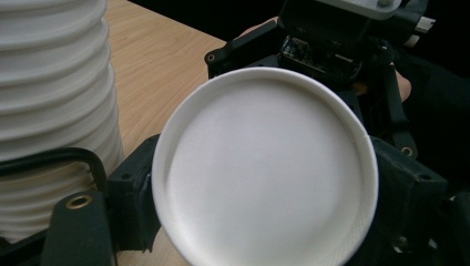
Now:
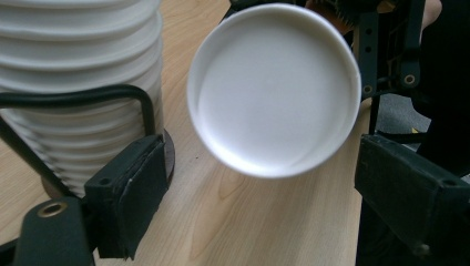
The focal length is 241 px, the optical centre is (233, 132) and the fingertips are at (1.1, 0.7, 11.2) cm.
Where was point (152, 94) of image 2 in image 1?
[105, 151]
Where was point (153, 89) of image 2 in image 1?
[105, 145]
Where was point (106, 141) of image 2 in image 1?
[46, 203]
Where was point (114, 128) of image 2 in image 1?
[58, 189]
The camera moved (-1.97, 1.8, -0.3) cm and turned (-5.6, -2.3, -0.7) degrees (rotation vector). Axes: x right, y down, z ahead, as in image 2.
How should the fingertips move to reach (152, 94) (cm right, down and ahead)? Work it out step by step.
Same point in image 1: (105, 151)
Lens distortion: small
Corrected for the turn = (105, 151) rotated by (5.6, 2.3, 0.7) degrees = (117, 126)
Disparity in x = 117 - 152 = -35 px
Pixels from centre = 117 - 233 = -116 px
Depth = (focal length × move right - pixels from centre × move ahead) / disparity = (241 × (-1.97) - (-116) × (-0.3)) / (-35) = (-474.77 - 34.8) / (-35) = -509.57 / (-35) = 14.6 cm
Right of the camera = (x - centre x) × depth / focal length = (152 - 233) × 14.6 / 241 = -4.9 cm
Down from the camera = (y - centre y) × depth / focal length = (94 - 132) × 14.6 / 241 = -2.3 cm
From the fingertips = (right, down, depth) - fingertips = (-4.9, -2.3, 14.6) - (1.1, 0.7, 11.2) = (-6.0, -3.0, 3.4) cm
Between the fingers? no
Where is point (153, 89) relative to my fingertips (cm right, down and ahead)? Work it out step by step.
Same point in image 1: (105, 145)
Lens distortion: small
Corrected for the turn = (105, 145) rotated by (5.6, 2.3, 0.7) degrees = (117, 120)
Disparity in x = 117 - 153 = -36 px
Pixels from centre = 117 - 233 = -116 px
Depth = (focal length × move right - pixels from centre × move ahead) / disparity = (241 × (-1.97) - (-116) × (-0.3)) / (-36) = (-474.77 - 34.8) / (-36) = -509.57 / (-36) = 14.2 cm
Right of the camera = (x - centre x) × depth / focal length = (153 - 233) × 14.2 / 241 = -4.7 cm
Down from the camera = (y - centre y) × depth / focal length = (89 - 132) × 14.2 / 241 = -2.5 cm
From the fingertips = (right, down, depth) - fingertips = (-4.7, -2.5, 14.2) - (1.1, 0.7, 11.2) = (-5.8, -3.2, 3.0) cm
Between the fingers? no
